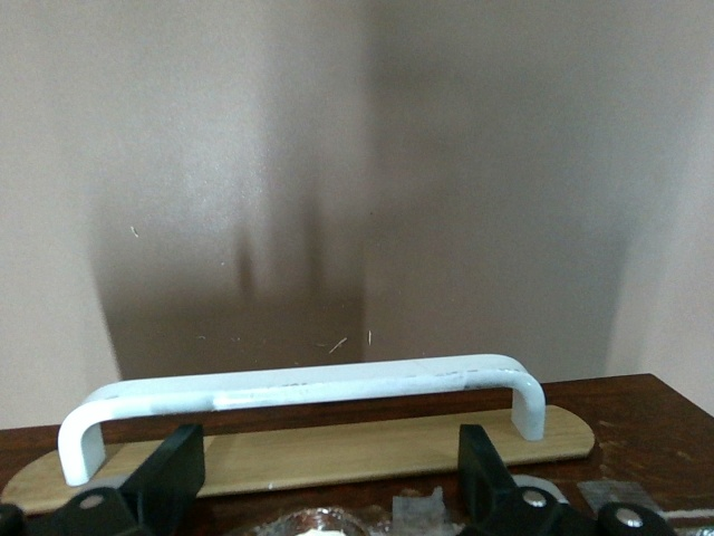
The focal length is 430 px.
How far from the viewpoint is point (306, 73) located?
0.24 meters

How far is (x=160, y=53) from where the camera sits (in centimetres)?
23.4

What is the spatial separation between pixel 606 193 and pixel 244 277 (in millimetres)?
246

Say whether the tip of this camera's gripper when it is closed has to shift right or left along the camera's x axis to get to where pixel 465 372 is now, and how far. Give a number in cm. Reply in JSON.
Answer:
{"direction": "right", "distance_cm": 4.8}

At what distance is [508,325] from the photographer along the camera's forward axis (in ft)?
1.03

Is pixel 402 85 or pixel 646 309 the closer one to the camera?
pixel 402 85

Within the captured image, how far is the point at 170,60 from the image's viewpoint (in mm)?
236

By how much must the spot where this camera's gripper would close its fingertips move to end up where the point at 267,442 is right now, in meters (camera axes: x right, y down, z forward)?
(-0.026, 0.004, 0.005)

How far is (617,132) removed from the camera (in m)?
0.27

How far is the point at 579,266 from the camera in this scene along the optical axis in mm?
303

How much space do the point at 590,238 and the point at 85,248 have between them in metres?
0.33

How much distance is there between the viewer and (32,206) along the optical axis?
254mm

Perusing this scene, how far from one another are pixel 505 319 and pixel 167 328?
23.5 centimetres

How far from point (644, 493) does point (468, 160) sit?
0.19 meters

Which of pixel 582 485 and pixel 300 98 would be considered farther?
pixel 300 98

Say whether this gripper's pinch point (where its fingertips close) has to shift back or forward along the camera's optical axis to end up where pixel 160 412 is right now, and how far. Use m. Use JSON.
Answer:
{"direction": "back", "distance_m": 0.019}

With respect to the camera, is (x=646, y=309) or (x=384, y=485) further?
(x=646, y=309)

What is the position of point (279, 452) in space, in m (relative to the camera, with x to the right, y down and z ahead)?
(-0.031, 0.068, 0.164)

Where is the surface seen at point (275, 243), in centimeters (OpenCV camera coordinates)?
(-5.5, -1.8, 27.7)

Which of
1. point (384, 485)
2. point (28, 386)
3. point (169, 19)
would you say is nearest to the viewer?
point (384, 485)

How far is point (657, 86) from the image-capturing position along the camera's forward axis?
0.27 meters

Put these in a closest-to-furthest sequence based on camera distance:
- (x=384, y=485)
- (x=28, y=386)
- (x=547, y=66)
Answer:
(x=384, y=485) < (x=547, y=66) < (x=28, y=386)

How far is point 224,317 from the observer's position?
290 mm

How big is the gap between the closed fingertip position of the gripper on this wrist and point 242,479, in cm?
3.5

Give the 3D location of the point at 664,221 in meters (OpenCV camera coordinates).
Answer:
(0.212, -0.036, 0.298)

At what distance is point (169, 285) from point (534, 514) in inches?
9.79

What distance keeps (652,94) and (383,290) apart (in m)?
0.21
